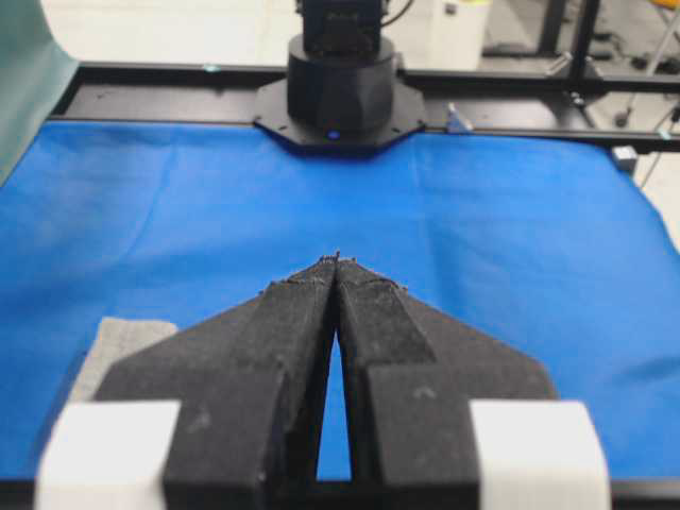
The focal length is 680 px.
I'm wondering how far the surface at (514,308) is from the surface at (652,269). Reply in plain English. It's about 53.8 cm.
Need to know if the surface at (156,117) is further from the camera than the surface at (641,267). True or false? True
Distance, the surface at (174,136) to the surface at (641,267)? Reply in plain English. Just about 52.4 cm.
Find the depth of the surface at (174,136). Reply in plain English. That's 80.1 cm.
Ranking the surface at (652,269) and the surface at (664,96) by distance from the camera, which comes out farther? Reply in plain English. The surface at (664,96) is the farther one.
